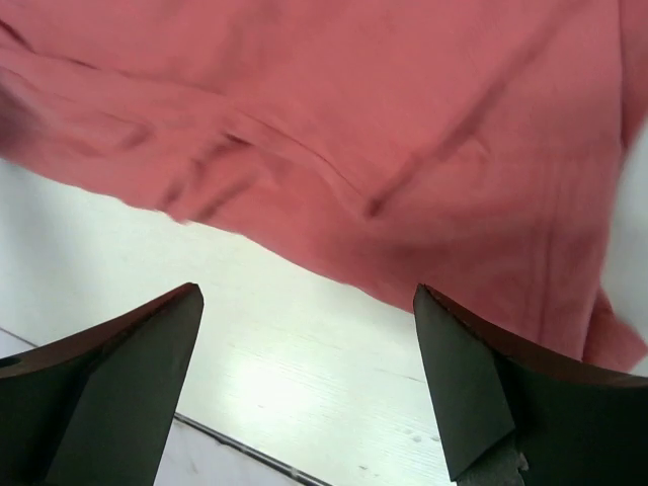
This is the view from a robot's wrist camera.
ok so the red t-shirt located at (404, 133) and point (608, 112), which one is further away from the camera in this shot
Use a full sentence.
As for the red t-shirt located at (404, 133) and point (608, 112), the farther away is the red t-shirt located at (404, 133).
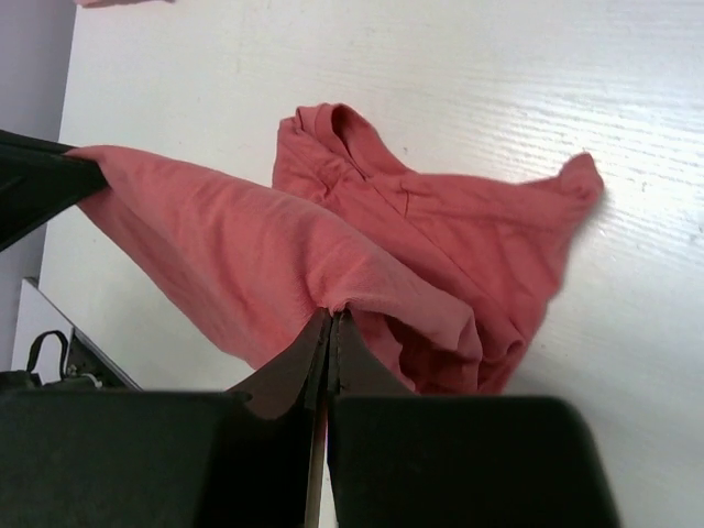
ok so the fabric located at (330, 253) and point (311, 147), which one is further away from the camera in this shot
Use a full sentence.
As for the fabric located at (330, 253) and point (311, 147), the farther away is point (311, 147).
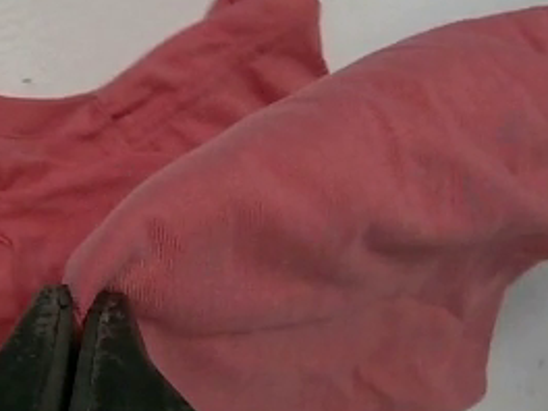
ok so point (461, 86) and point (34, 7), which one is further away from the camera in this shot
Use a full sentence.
As for point (461, 86) and point (34, 7), the farther away is point (34, 7).
